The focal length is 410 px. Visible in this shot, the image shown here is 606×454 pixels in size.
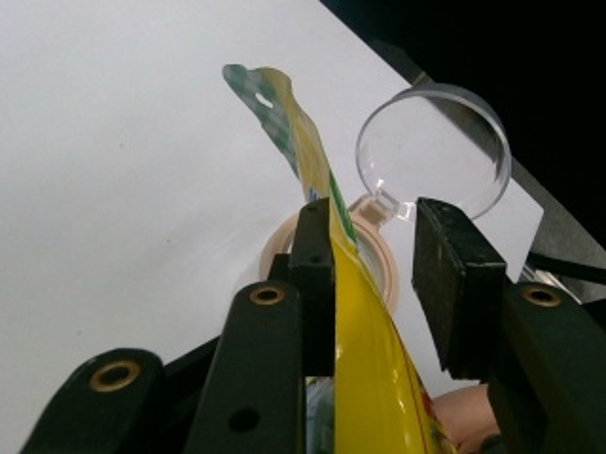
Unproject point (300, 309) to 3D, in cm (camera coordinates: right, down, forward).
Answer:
(0.0, 1.4, 7.2)

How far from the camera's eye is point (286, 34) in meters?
0.412

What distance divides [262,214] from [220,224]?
34mm

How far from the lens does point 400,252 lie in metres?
0.360

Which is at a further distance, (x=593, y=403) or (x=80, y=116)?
(x=80, y=116)

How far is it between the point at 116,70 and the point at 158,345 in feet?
0.697

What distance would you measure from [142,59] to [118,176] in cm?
11.0

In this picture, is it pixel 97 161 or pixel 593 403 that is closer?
pixel 593 403

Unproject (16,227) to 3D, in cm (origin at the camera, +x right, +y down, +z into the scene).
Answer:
(-17.4, 0.1, 26.2)

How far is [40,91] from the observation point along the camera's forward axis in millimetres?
300

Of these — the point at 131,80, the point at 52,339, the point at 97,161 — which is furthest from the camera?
the point at 131,80

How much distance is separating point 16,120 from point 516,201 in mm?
460

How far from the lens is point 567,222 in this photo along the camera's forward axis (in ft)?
4.690

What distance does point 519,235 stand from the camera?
0.425m

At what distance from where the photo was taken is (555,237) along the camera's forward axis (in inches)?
56.54

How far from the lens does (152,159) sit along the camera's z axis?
31.0 centimetres

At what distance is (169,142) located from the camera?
1.051 feet

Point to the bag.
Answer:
(366, 360)
